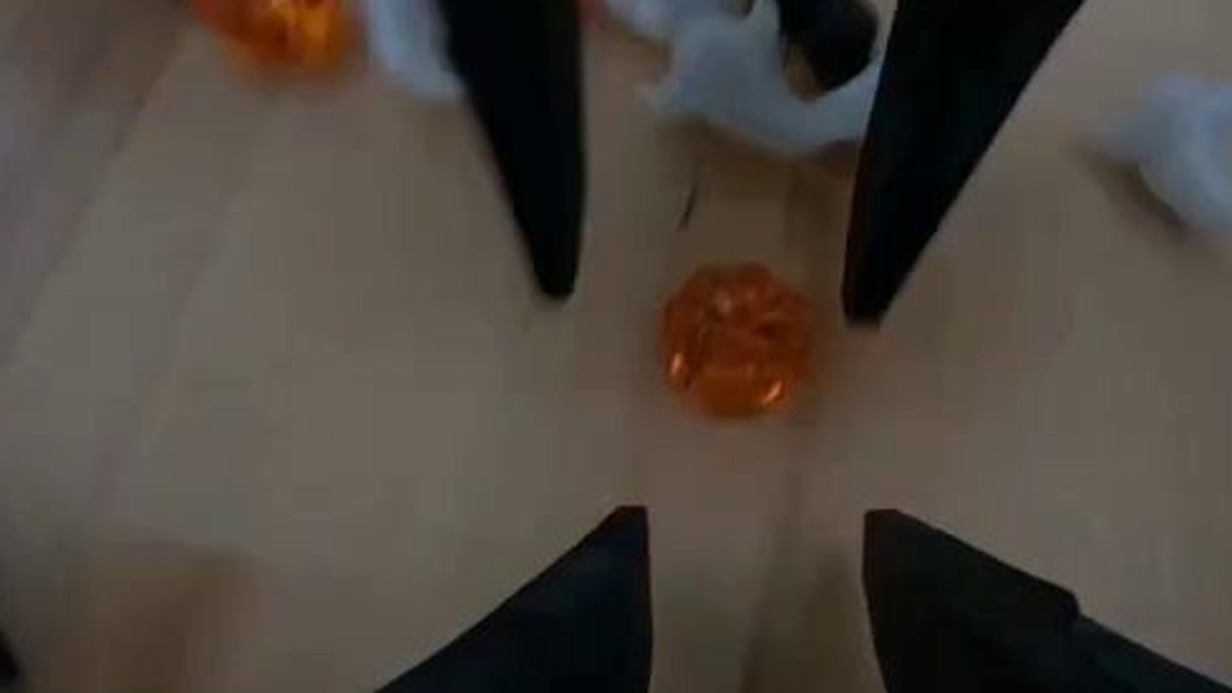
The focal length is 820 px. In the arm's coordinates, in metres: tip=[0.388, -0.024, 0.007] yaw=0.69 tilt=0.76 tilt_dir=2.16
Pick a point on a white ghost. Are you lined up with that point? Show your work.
White ghost: at (1175, 137)
Where the gripper would land if it went straight down: (764, 570)
Gap right in the image ≈ 0.074 m
Gap up in the image ≈ 0.075 m
Image right, in the arm's axes = (cos(yaw), sin(yaw)) = (cos(0.69), sin(0.69)) = (0.771, 0.637)
Image up, in the arm's axes = (-sin(yaw), cos(yaw)) = (-0.637, 0.771)
Move = gap right · image right + gap up · image up = 0.074 · (0.771, 0.637) + 0.075 · (-0.637, 0.771) = (0.009, 0.105) m
New position = tip + move = (0.388, -0.024) + (0.009, 0.105) = (0.397, 0.081) m
Distance to move = √(0.009² + 0.105²) = 0.105 m
Lined up (within 0.02 m)? 0.105 ≥ 0.02, so no
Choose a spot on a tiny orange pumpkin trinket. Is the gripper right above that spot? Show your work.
Tiny orange pumpkin trinket: at (736, 318)
Where the gripper would land if it went straight down: (764, 570)
Gap right in the image ≈ -0.004 m
Gap up in the image ≈ 0.036 m
Image right, in the arm's axes = (cos(yaw), sin(yaw)) = (cos(0.69), sin(0.69)) = (0.771, 0.637)
Image up, in the arm's axes = (-sin(yaw), cos(yaw)) = (-0.637, 0.771)
Move = gap right · image right + gap up · image up = -0.004 · (0.771, 0.637) + 0.036 · (-0.637, 0.771) = (-0.026, 0.025) m
New position = tip + move = (0.388, -0.024) + (-0.026, 0.025) = (0.362, 0.001) m
Distance to move = √((-0.026)² + 0.025²) = 0.036 m
Lined up (within 0.02 m)? 0.036 ≥ 0.02, so no
